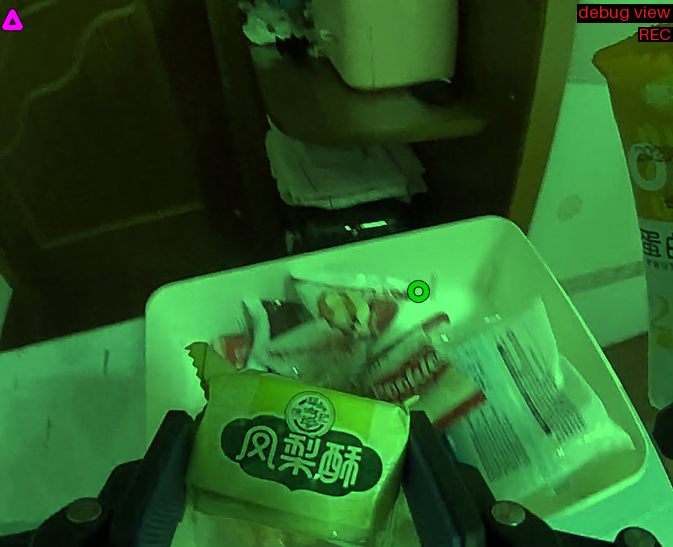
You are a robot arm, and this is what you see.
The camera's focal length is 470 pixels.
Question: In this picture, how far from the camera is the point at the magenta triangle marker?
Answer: 75.6 cm.

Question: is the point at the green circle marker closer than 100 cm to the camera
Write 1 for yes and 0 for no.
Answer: 1

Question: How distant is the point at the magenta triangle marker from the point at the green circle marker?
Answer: 105.6 cm.

